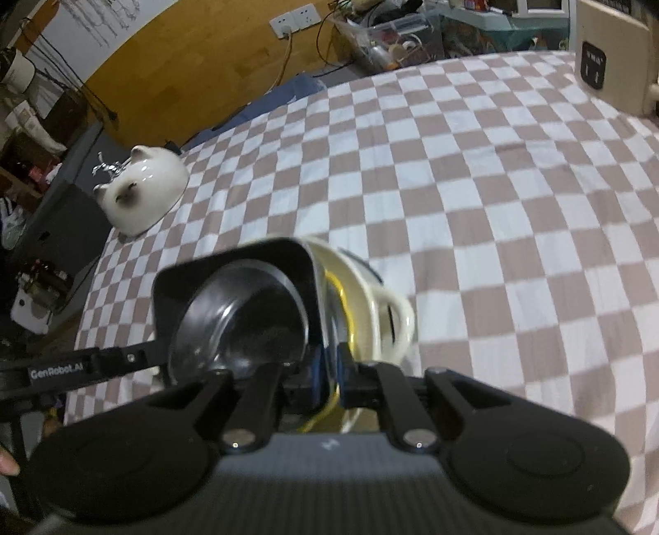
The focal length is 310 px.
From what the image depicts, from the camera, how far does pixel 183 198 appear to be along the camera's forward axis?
0.431m

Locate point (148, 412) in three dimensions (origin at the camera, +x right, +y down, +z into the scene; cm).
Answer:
(-4.3, 3.1, 5.9)

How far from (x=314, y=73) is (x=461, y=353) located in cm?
110.5

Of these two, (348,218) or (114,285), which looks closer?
(348,218)

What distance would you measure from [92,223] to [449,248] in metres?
1.203

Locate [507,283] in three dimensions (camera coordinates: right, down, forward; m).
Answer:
(0.126, 0.002, 0.193)

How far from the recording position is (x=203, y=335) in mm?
176

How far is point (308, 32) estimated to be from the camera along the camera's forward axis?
2.654 feet

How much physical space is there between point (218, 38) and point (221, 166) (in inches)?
30.78

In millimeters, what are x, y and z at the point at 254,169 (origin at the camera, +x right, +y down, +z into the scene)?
(-102, -150, 381)

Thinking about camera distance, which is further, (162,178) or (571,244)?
(162,178)

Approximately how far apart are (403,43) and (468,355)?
815mm

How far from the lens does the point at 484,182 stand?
23.8 centimetres

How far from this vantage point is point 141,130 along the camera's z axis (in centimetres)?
96.7

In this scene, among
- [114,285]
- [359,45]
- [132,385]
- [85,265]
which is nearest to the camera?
[132,385]

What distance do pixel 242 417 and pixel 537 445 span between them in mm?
65

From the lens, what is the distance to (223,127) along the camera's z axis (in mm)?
901

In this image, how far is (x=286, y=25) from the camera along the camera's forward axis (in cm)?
77.3

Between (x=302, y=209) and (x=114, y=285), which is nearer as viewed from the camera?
(x=302, y=209)

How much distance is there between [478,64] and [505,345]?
0.402m

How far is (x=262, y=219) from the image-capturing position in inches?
12.76

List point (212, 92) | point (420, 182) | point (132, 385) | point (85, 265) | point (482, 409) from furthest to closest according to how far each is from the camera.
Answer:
1. point (85, 265)
2. point (212, 92)
3. point (132, 385)
4. point (420, 182)
5. point (482, 409)

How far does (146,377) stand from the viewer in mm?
288
